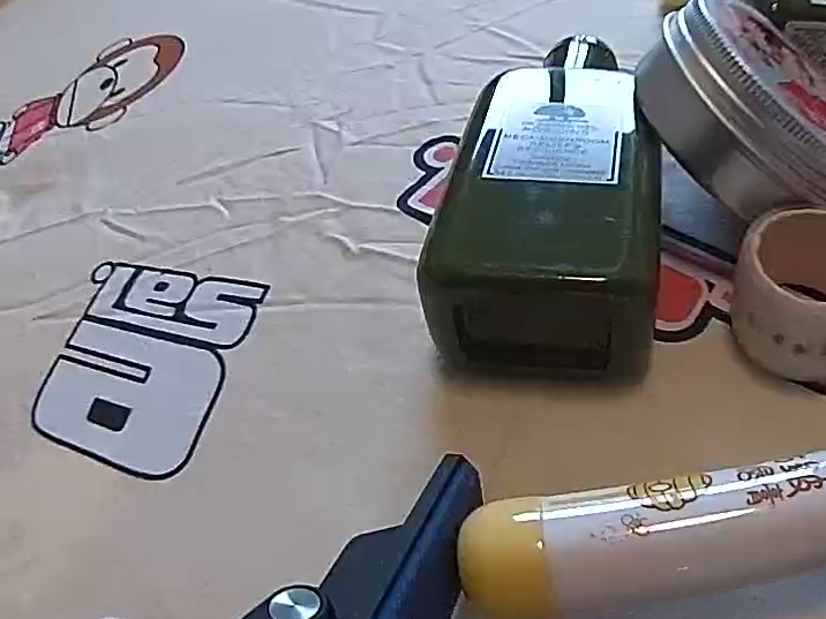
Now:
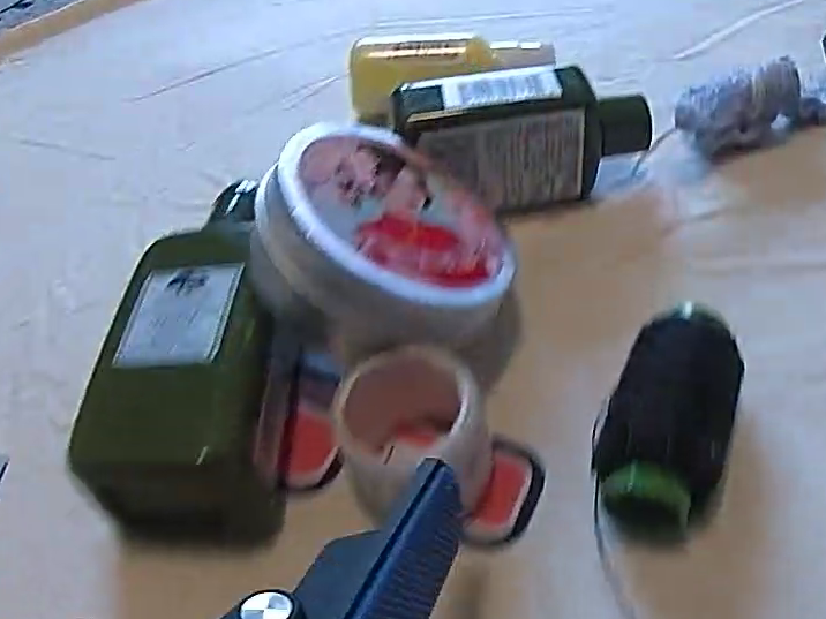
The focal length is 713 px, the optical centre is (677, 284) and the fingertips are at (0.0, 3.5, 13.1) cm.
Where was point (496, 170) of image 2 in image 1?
out of view
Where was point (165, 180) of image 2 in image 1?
[445, 36]
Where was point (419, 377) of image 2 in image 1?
out of view
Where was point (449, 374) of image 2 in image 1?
out of view
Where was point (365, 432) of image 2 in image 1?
[776, 277]
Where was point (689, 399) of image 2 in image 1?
out of view
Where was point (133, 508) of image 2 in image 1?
[481, 336]
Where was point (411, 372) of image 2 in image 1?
[821, 228]
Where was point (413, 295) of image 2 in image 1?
out of view
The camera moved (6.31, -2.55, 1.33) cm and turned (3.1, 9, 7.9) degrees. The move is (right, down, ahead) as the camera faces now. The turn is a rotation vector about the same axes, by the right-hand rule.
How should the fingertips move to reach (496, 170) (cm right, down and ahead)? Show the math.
Match in image 1: out of view, so can't triangulate
Depth by eye: about 20.9 cm
Right of the camera: about -5.5 cm
Down from the camera: about -3.5 cm
Offset = (right, down, depth) - fingertips = (-5.5, -3.5, 20.9) - (0.0, 3.5, 13.1) = (-5.5, -7.0, 7.8) cm
Between the fingers? no
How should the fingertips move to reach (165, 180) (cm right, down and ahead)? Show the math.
Match in image 1: (445, 36)
Lens distortion: too large to triangulate
Depth by eye: about 22.6 cm
Right of the camera: about -20.2 cm
Down from the camera: about -4.1 cm
Offset = (right, down, depth) - fingertips = (-20.2, -4.1, 22.6) - (0.0, 3.5, 13.1) = (-20.2, -7.6, 9.5) cm
Between the fingers? no
